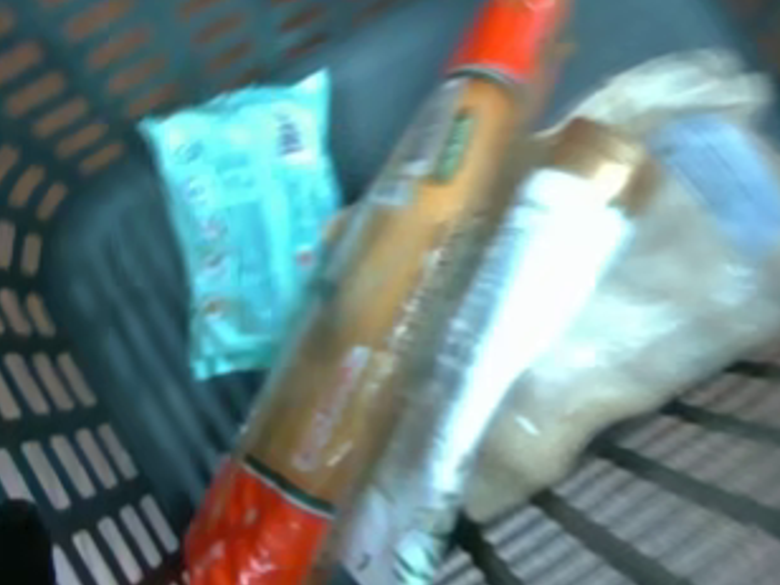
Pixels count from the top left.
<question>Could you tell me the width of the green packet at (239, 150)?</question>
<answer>About 7.2 cm across.</answer>
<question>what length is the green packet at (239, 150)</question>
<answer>Looks like 11.0 cm.</answer>
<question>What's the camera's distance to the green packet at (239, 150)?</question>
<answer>36.7 cm, roughly.</answer>
